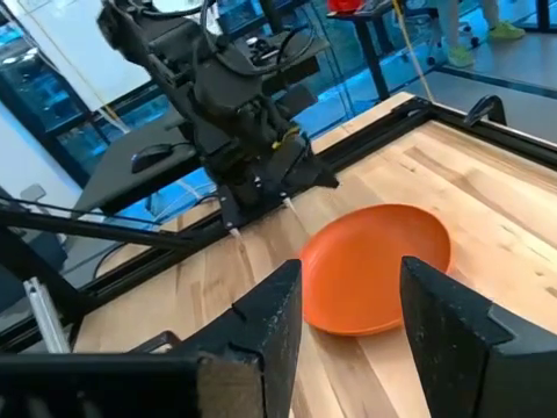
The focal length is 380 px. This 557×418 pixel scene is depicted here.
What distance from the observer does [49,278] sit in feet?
2.139

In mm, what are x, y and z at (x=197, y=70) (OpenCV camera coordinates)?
(-82, -143, 398)

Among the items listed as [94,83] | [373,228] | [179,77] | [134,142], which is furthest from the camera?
[94,83]

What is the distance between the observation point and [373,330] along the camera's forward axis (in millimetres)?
369

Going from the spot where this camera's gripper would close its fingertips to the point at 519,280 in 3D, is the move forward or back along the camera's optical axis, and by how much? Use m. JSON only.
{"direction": "forward", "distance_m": 0.244}

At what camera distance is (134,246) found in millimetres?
794

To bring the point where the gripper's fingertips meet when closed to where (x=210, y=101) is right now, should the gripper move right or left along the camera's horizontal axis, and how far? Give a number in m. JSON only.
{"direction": "left", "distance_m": 0.092}

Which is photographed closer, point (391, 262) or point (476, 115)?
point (391, 262)

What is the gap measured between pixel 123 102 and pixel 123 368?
10.163ft

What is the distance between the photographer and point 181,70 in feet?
1.428

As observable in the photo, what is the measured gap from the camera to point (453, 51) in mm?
2954

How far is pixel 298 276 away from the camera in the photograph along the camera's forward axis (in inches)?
3.65

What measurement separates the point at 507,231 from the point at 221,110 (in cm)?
34.8

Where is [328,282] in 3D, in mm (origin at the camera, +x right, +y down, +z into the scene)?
(63, 91, 462)

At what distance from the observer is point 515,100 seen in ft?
7.352

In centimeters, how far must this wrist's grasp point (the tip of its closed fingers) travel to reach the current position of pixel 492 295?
31.9

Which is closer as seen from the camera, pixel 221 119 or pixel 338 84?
pixel 221 119

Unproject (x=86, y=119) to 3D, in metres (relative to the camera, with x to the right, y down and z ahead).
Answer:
(-1.457, -0.687, 3.033)

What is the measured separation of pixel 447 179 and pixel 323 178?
190 mm

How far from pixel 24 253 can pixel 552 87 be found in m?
2.694

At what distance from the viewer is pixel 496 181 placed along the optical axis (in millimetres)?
474

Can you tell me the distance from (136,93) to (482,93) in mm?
2437

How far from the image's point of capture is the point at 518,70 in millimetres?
2500

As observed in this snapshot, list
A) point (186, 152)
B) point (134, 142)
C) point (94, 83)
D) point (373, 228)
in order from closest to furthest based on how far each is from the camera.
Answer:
1. point (373, 228)
2. point (186, 152)
3. point (134, 142)
4. point (94, 83)

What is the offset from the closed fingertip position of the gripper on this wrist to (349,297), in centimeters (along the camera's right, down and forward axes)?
(6.1, 8.4, 32.3)

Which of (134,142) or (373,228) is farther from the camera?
(134,142)

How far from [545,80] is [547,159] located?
7.790 ft
